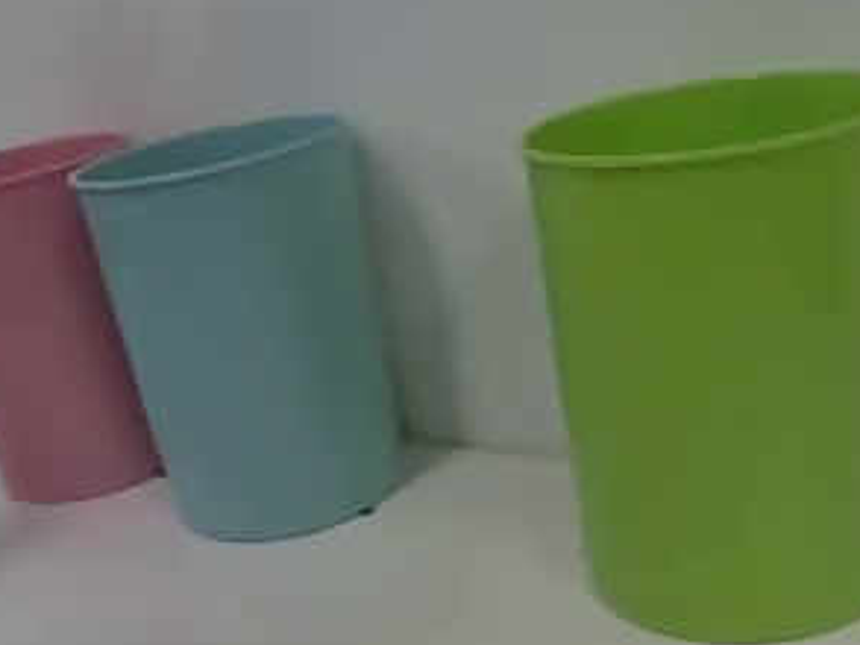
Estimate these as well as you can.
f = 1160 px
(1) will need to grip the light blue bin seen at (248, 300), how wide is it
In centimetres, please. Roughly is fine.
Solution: Around 14cm across.
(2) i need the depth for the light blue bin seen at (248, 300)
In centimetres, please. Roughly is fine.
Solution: That's 61cm.
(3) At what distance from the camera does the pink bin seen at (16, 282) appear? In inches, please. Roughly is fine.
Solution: Around 28in.
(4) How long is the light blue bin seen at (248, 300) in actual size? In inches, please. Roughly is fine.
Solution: Roughly 10in.
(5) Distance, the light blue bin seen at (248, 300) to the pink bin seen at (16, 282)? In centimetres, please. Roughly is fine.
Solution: It's about 18cm.
